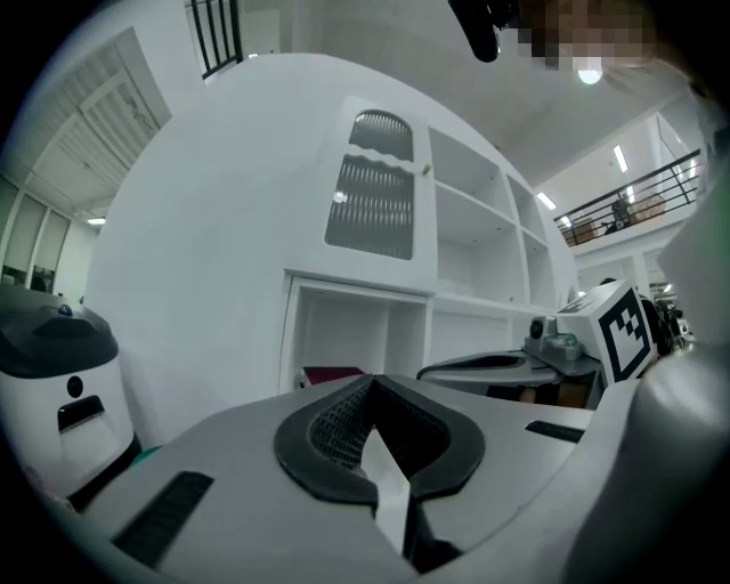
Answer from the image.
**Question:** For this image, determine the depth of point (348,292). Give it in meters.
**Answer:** around 0.311 m

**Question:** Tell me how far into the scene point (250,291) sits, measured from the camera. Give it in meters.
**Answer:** around 0.481 m

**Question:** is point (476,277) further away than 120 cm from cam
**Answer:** no

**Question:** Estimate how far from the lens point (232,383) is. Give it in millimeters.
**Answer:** around 426 mm

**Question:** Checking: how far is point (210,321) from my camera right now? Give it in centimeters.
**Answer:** around 43.9 cm

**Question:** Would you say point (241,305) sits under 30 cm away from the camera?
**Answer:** no

